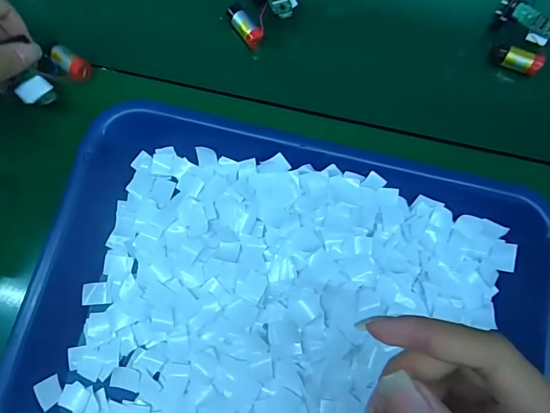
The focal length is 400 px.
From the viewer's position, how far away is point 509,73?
1.105 ft

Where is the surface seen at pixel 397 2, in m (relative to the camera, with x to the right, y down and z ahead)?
(0.105, -0.175, 0.351)

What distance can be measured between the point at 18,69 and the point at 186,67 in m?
0.14

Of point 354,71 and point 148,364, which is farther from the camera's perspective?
point 354,71

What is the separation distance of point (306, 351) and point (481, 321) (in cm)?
12.8

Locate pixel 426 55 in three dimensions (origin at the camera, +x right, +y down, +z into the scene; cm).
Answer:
(12.8, -12.8, 34.6)

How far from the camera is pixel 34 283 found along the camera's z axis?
0.26 m

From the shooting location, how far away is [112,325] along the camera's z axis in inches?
10.85

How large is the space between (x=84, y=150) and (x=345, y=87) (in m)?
0.23

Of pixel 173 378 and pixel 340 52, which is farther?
pixel 340 52

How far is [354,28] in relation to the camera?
1.167 ft

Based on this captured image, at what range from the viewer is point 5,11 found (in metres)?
0.29

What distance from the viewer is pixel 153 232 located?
0.29m

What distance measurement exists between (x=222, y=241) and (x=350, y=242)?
0.09 meters

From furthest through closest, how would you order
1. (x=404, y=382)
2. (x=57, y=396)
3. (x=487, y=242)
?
(x=487, y=242) > (x=57, y=396) > (x=404, y=382)

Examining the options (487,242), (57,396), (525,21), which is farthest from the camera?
(525,21)

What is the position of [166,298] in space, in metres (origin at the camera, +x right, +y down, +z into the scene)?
(-0.076, 0.064, 0.277)

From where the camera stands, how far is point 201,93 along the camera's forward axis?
385 mm

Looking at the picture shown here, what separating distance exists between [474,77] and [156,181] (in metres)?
0.28

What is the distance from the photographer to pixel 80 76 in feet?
1.05

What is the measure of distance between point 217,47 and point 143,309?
250 millimetres

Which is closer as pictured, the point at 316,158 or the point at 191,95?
the point at 316,158

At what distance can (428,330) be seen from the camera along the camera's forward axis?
0.509 ft
